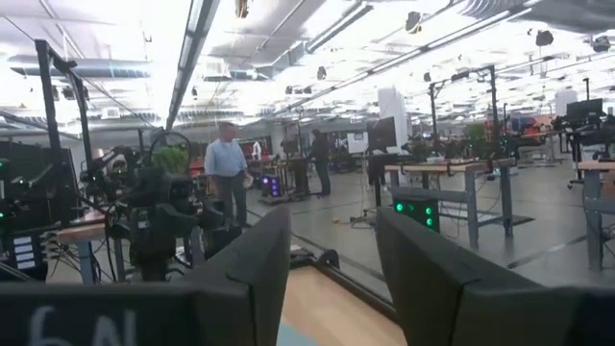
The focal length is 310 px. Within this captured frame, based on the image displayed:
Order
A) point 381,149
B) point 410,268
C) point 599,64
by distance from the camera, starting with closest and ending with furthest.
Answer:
point 410,268, point 381,149, point 599,64

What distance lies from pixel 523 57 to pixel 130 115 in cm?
606.7

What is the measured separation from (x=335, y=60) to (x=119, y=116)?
3624mm

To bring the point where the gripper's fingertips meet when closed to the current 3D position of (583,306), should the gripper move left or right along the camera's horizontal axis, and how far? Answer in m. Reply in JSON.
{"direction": "right", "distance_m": 0.022}

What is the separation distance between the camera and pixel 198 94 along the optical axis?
531.9cm

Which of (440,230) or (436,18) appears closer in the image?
(440,230)

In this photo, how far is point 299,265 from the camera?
793mm

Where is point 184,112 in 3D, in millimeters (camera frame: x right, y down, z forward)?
(-2063, -995, 5294)

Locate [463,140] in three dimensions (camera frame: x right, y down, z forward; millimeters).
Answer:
(1803, -355, 3585)

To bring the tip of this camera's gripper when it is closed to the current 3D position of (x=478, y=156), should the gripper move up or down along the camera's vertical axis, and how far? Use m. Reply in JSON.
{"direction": "up", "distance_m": 0.182}

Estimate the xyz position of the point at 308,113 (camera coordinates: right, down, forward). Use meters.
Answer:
(0.038, -1.001, 5.434)

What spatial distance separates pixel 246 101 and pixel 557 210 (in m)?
4.76

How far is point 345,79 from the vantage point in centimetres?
525.0

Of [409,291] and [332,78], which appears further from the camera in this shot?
[332,78]

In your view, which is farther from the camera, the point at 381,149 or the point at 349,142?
the point at 349,142

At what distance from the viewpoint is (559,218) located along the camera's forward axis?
11.398 feet

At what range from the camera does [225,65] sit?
5.25m

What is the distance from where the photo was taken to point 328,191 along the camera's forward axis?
17.746 feet

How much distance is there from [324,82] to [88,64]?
3.58 metres

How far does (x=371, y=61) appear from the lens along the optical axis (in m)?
5.14

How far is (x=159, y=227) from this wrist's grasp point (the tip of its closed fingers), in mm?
502

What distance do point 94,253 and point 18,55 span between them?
3922mm

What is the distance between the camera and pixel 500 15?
13.126ft

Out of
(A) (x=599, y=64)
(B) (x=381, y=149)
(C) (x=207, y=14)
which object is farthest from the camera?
(A) (x=599, y=64)

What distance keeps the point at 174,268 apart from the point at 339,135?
4828 millimetres

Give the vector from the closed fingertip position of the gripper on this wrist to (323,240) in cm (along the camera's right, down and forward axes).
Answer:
(19.1, 81.8, 369.3)

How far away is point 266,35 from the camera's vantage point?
459.2cm
